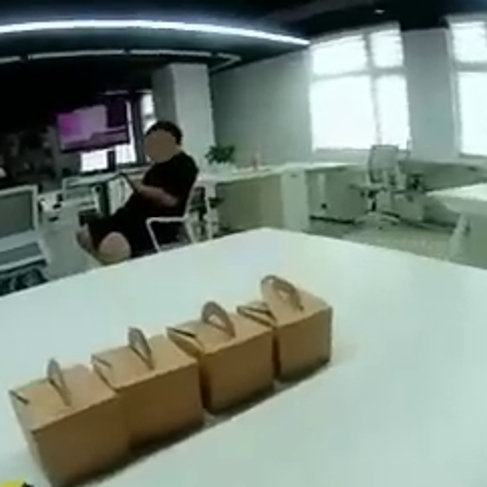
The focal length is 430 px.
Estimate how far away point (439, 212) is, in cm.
408.5
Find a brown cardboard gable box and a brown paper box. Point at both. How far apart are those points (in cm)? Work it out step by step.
Brown cardboard gable box: at (67, 411), depth ≈ 39.0 cm
Brown paper box: at (151, 375), depth ≈ 44.0 cm
Gap across the image ≈ 8.4 cm
Depth gap = 44.0 − 39.0 = 5.0 cm
Total distance = √(gap across the image² + depth gap²) = √(8.4² + 5.0²) = 9.8 cm
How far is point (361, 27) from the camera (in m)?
4.186
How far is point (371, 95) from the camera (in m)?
4.479
